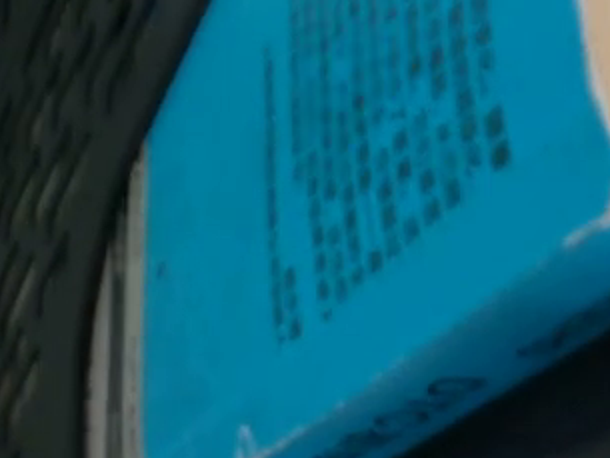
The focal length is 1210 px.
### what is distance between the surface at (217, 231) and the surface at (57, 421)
Estimated: 76mm.

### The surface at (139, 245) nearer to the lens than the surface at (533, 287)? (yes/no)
No.

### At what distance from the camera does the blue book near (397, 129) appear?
It's about 137mm away.

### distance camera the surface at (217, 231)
Maybe 182mm.

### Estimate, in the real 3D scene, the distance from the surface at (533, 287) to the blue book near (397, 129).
Roughly 31mm in a straight line.

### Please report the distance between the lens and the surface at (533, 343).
It's 126mm away.

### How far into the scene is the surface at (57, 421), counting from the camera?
Close to 240mm.

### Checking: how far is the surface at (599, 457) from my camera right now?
131mm from the camera.

